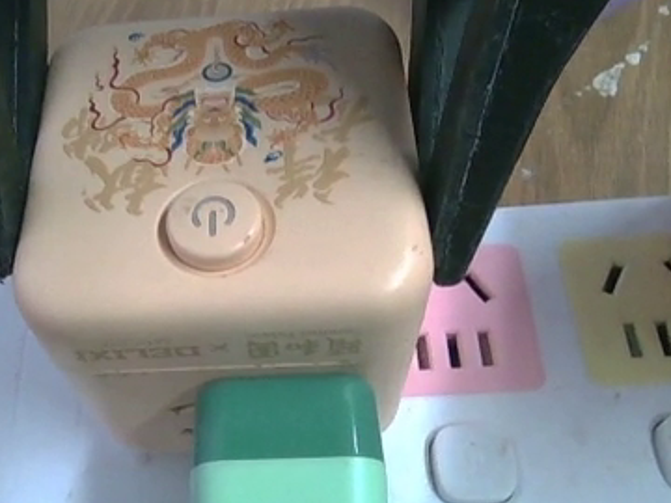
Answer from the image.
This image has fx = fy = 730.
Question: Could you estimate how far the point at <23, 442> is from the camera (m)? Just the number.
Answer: 0.139

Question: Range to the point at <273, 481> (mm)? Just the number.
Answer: 94

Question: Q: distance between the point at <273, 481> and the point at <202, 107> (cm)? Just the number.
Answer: 5.4

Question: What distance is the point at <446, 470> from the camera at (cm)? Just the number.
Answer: 13.8

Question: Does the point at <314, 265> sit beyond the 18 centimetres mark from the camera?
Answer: no

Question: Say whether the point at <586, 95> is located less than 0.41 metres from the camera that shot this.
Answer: yes

